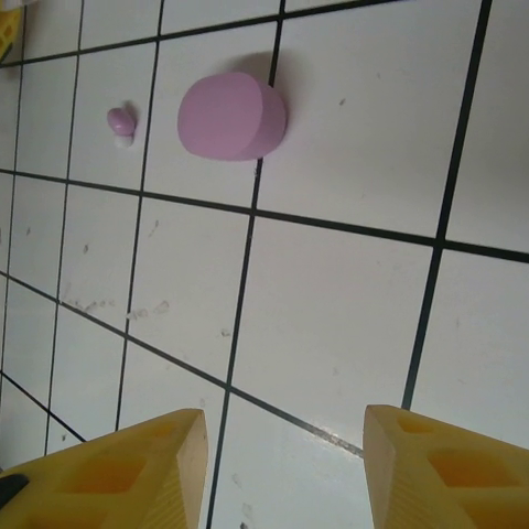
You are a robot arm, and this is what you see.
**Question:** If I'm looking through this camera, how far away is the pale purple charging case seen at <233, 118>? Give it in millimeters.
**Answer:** 210 millimeters, roughly.

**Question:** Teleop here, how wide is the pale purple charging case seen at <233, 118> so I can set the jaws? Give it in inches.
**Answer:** My estimate is 1.6 inches.

